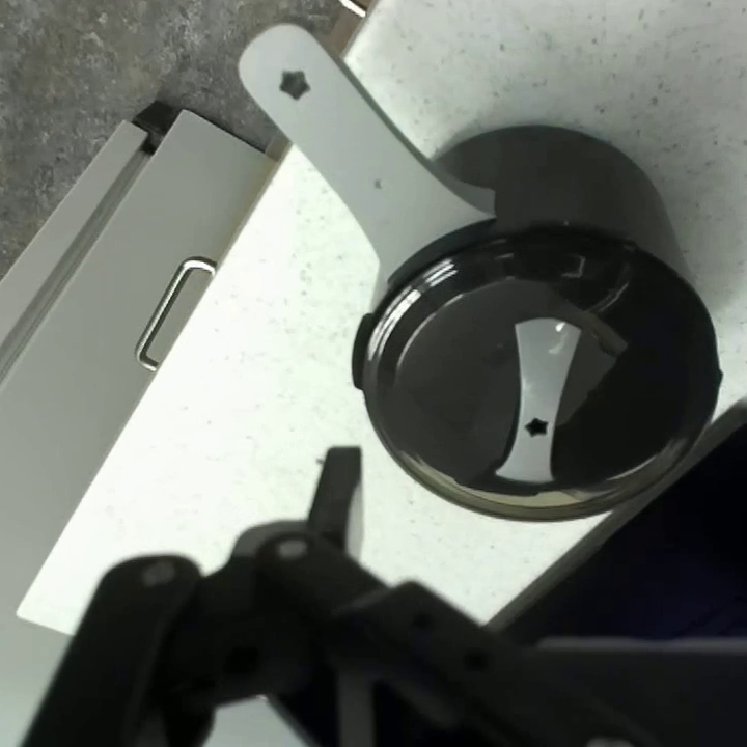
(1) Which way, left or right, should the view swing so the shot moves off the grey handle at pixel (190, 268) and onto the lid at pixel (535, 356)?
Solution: right
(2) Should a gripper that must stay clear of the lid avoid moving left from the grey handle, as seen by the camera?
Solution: no
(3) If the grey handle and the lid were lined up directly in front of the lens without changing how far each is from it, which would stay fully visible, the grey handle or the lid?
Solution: the lid
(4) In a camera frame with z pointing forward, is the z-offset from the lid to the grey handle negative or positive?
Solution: positive
